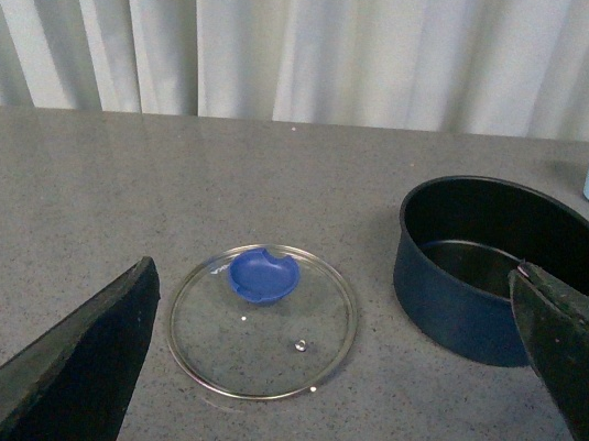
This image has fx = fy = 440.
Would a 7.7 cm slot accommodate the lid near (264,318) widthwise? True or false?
false
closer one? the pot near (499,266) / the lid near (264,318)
lid
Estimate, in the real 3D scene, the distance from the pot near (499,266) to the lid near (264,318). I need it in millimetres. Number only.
247
